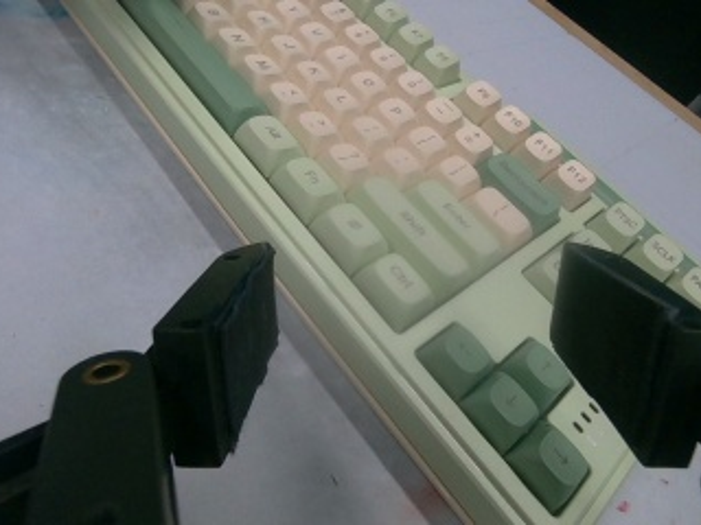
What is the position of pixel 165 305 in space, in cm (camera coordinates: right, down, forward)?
(-5.8, 1.3, 15.2)

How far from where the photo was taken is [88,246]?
0.156m

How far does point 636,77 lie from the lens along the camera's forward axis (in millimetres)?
443

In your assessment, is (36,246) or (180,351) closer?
(180,351)

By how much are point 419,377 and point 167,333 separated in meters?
0.085

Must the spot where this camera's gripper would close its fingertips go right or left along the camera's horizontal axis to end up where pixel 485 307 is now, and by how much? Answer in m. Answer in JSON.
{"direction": "right", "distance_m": 0.030}

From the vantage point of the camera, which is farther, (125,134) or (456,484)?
(125,134)

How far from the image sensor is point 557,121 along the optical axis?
0.999 feet

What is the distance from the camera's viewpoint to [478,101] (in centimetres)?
21.1

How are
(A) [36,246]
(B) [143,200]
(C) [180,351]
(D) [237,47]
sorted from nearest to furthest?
(C) [180,351] < (A) [36,246] < (B) [143,200] < (D) [237,47]

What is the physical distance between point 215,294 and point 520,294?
0.118m

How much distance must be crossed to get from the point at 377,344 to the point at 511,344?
45 millimetres

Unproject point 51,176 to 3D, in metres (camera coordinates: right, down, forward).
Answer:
(-0.102, -0.030, 0.168)

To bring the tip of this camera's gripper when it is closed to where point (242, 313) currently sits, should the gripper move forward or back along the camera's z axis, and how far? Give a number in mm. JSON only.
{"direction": "back", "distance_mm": 32}

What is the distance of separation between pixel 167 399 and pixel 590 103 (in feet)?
1.174

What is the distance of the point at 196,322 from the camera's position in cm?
7.1

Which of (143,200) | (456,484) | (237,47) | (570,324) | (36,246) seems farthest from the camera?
(237,47)

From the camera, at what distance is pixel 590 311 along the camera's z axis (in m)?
0.087

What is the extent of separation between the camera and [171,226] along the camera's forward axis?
170mm

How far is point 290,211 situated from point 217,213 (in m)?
0.034

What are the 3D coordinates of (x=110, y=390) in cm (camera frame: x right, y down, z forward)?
(-3.2, 1.7, 6.5)

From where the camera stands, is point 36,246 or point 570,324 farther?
point 36,246

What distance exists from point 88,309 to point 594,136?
0.304 metres

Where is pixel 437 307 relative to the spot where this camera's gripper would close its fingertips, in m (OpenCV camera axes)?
(0.012, 0.008, 0.040)

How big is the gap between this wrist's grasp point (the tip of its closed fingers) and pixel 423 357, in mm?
36

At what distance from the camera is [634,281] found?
78 mm

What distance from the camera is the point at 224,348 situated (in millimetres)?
72
